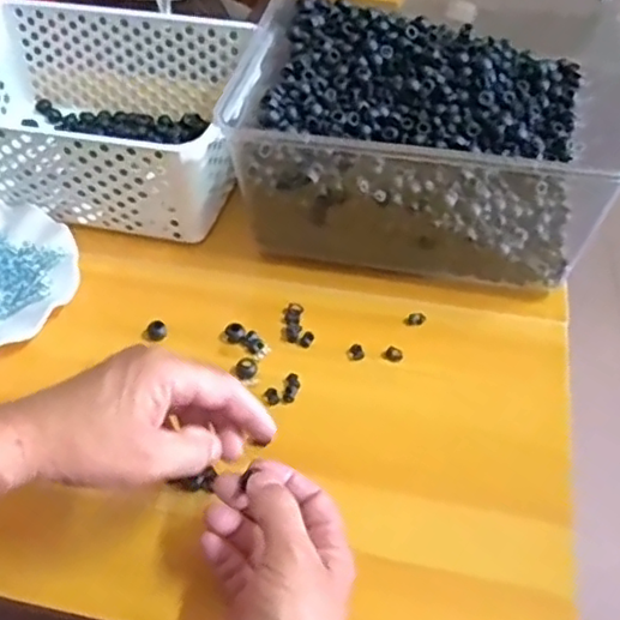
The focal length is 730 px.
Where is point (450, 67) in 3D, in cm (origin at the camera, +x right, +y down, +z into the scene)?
(12.7, -22.0, 68.2)

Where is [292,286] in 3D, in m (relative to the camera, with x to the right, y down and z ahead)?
(-0.015, -0.020, 0.611)

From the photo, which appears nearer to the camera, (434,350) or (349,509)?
(349,509)

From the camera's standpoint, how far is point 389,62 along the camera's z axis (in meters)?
0.68

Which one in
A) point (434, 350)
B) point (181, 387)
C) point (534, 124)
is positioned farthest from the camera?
point (534, 124)

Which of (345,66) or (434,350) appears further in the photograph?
(345,66)

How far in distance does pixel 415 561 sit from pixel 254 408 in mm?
148

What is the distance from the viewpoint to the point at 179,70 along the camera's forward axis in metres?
0.73

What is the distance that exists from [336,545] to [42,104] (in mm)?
603

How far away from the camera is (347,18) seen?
699 mm

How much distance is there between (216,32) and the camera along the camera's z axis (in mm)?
696

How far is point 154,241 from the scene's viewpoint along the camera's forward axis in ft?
2.11

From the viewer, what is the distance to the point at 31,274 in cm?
60.4

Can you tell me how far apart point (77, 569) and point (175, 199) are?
0.30 m

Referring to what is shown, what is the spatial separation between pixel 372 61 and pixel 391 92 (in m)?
0.04

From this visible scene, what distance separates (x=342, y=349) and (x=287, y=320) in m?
0.05

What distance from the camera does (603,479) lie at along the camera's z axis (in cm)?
97.2

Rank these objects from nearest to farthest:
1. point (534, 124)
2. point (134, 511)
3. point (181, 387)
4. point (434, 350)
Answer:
1. point (181, 387)
2. point (134, 511)
3. point (434, 350)
4. point (534, 124)

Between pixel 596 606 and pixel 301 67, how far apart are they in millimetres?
704

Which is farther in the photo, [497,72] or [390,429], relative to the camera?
[497,72]

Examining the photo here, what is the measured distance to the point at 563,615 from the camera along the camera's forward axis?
429mm

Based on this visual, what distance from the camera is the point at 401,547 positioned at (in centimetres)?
46.9

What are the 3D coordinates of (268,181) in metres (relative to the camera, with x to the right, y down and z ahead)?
(-0.033, -0.099, 0.569)
